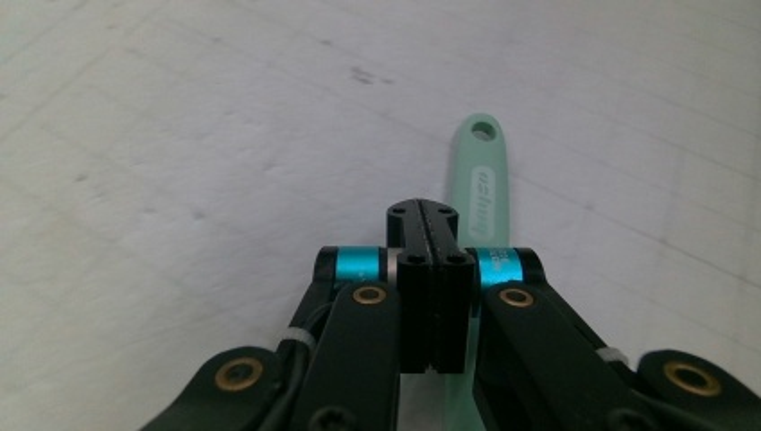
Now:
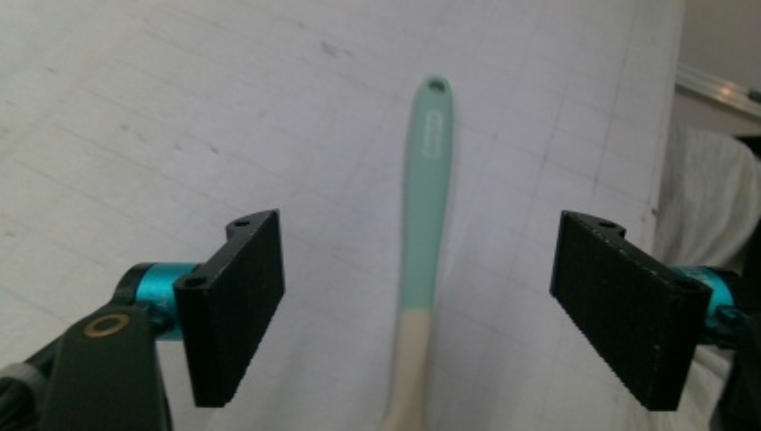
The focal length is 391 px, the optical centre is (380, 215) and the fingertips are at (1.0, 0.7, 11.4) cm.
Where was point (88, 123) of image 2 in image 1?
[33, 170]
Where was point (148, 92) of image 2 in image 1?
[119, 129]
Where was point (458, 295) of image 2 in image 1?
out of view
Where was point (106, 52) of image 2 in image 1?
[72, 74]
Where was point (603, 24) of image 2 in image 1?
[730, 47]
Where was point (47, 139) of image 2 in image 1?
out of view
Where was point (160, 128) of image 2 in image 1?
[129, 181]
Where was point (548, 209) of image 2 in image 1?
[675, 321]
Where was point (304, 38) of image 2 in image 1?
[329, 60]
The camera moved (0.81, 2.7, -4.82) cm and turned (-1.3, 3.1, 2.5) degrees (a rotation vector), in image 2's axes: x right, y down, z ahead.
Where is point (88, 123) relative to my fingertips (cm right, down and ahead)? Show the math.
Same point in image 1: (33, 170)
Lens distortion: small
Corrected for the turn = (33, 170) rotated by (1.3, -3.1, -2.5) degrees = (-10, 175)
Parallax in x = -10 - 88 = -98 px
Pixels from centre = -10 - 380 = -390 px
Depth = (focal length × move right - pixels from centre × move ahead) / parallax = (391 × 0.81 - (-390) × (-4.82)) / (-98) = (316.71 - 1879.8) / (-98) = -1563.09 / (-98) = 15.9 cm
Right of the camera = (x - centre x) × depth / focal length = (88 - 380) × 15.9 / 391 = -11.9 cm
Down from the camera = (y - centre y) × depth / focal length = (123 - 215) × 15.9 / 391 = -3.7 cm
Offset = (right, down, depth) - fingertips = (-11.9, -3.7, 15.9) - (1.0, 0.7, 11.4) = (-12.9, -4.4, 4.5) cm
Between the fingers? no
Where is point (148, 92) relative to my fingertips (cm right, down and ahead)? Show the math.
Same point in image 1: (119, 129)
Lens distortion: small
Corrected for the turn = (119, 129) rotated by (1.3, -3.1, -2.5) degrees = (82, 129)
Parallax in x = 82 - 148 = -66 px
Pixels from centre = 82 - 380 = -298 px
Depth = (focal length × move right - pixels from centre × move ahead) / parallax = (391 × 0.81 - (-298) × (-4.82)) / (-66) = (316.71 - 1436.36) / (-66) = -1119.65 / (-66) = 17.0 cm
Right of the camera = (x - centre x) × depth / focal length = (148 - 380) × 17.0 / 391 = -10.1 cm
Down from the camera = (y - centre y) × depth / focal length = (92 - 215) × 17.0 / 391 = -5.3 cm
Offset = (right, down, depth) - fingertips = (-10.1, -5.3, 17.0) - (1.0, 0.7, 11.4) = (-11.1, -6.0, 5.6) cm
Between the fingers? no
